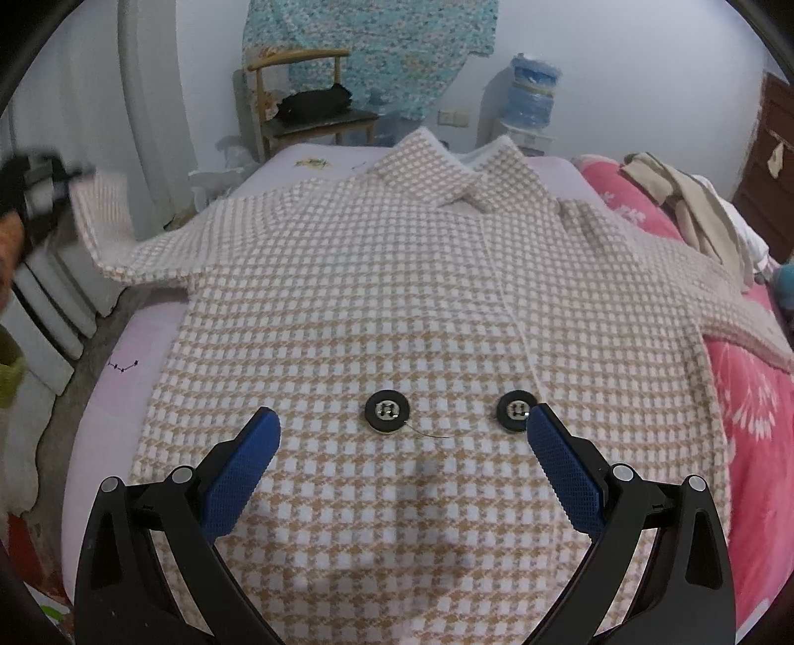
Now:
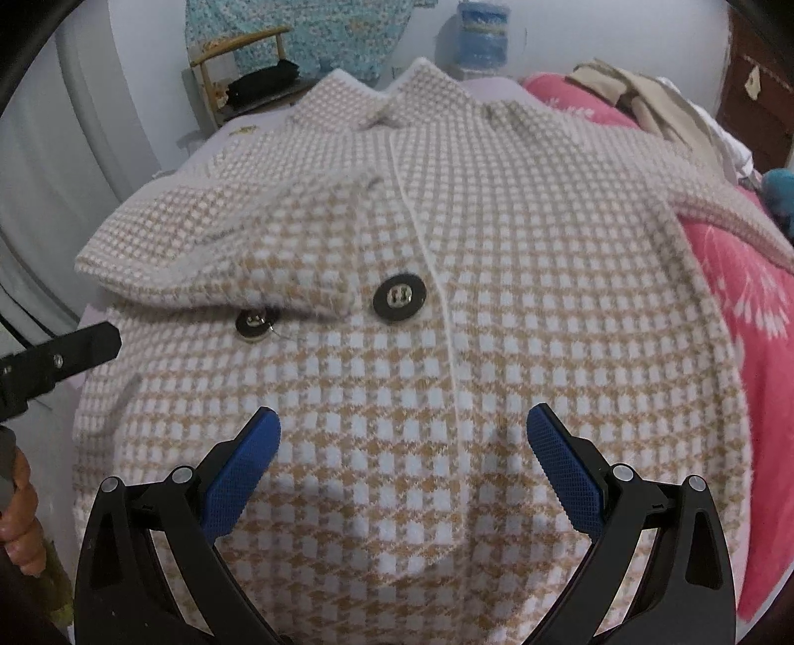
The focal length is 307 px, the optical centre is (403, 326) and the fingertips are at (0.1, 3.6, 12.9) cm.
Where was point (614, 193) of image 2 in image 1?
[662, 317]
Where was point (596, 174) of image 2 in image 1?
[650, 296]
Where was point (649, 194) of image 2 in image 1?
[688, 321]
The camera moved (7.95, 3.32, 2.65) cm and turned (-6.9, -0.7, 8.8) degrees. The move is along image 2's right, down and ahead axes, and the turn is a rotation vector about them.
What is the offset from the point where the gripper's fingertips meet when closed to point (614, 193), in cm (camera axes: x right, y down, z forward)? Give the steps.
Match in image 1: (662, 317)
Lens distortion: too large to triangulate
Depth ≈ 18.1 cm
Right of the camera ≈ 16.5 cm
Down from the camera ≈ -10.5 cm
Offset = (right, down, depth) - fingertips = (16.5, -10.5, 18.1) - (0.1, 3.6, 12.9) = (16.4, -14.1, 5.2) cm
Between the fingers? no
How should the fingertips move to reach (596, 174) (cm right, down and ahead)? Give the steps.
Match in image 1: (650, 296)
Lens distortion: too large to triangulate
Depth ≈ 19.6 cm
Right of the camera ≈ 16.2 cm
Down from the camera ≈ -12.8 cm
Offset = (right, down, depth) - fingertips = (16.2, -12.8, 19.6) - (0.1, 3.6, 12.9) = (16.1, -16.4, 6.7) cm
Between the fingers? no
